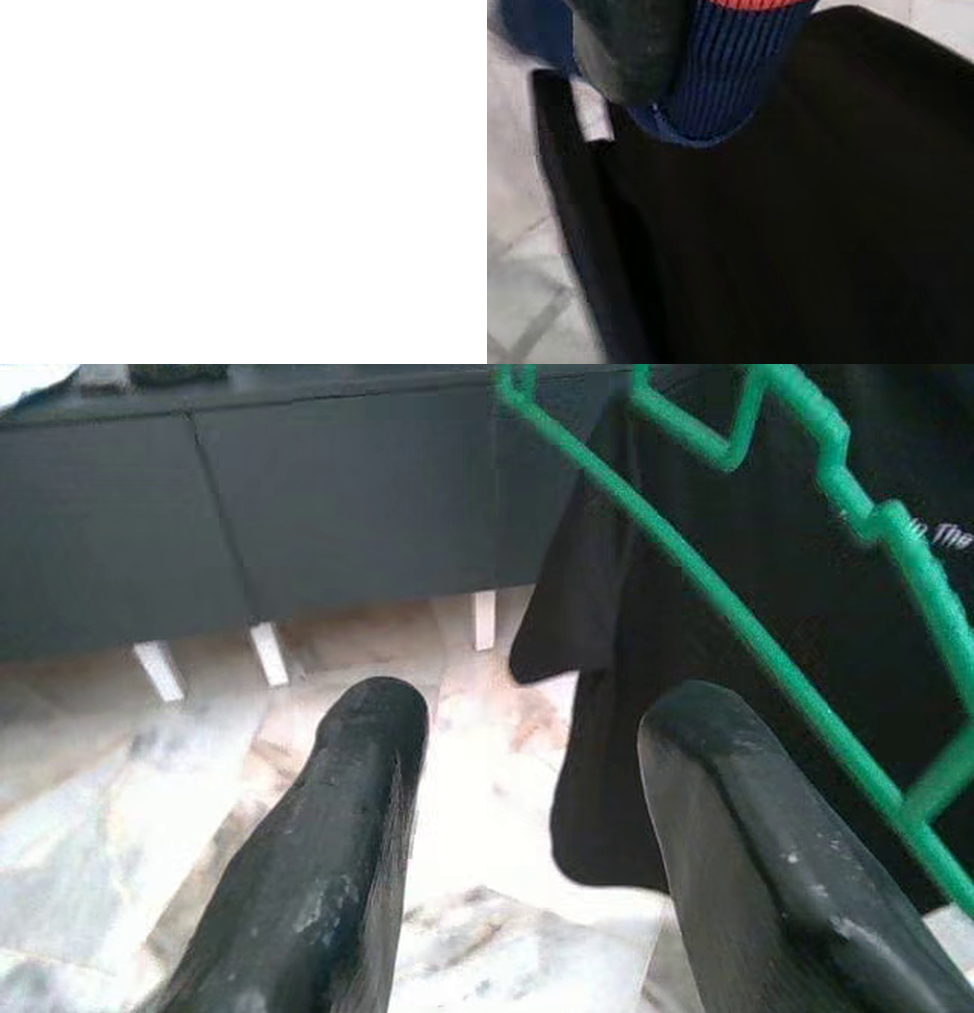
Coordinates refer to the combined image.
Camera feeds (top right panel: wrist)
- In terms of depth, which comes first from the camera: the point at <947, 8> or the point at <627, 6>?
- the point at <627, 6>
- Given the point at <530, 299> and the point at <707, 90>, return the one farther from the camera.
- the point at <530, 299>
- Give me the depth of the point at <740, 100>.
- 0.080 metres
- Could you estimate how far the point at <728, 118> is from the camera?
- 0.087 metres
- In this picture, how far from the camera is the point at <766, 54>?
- 0.069 metres
